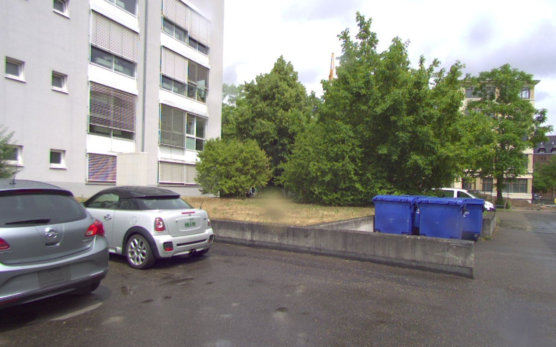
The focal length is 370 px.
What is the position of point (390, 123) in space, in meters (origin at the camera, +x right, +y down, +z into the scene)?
(4.68, -1.98, 15.36)

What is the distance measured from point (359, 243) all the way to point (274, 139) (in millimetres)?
27910

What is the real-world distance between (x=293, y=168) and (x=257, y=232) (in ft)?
28.4

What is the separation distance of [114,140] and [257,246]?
12.6 metres

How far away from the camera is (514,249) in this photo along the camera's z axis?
388 inches

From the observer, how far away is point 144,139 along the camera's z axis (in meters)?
19.4

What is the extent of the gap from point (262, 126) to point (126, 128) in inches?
573

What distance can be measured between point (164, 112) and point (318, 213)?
14.5 meters

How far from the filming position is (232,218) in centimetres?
927

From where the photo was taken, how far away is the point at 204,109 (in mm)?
24104

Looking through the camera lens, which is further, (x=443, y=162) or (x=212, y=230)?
(x=443, y=162)

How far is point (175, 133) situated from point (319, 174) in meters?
9.70

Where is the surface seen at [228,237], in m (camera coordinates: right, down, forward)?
(-1.14, 1.45, 8.53)

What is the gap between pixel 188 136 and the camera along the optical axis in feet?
75.5

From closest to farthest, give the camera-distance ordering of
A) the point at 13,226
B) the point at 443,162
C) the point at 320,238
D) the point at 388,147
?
the point at 13,226
the point at 320,238
the point at 388,147
the point at 443,162

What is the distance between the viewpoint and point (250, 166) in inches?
738

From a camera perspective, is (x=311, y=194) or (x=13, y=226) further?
(x=311, y=194)

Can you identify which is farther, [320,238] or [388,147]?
[388,147]

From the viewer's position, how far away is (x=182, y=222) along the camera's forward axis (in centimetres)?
676

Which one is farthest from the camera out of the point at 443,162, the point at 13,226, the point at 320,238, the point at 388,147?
the point at 443,162

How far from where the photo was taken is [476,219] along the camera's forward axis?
1147cm

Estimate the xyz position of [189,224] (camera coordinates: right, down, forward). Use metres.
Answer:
(-1.67, 0.94, 6.96)

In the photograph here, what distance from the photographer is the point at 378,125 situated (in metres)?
18.5
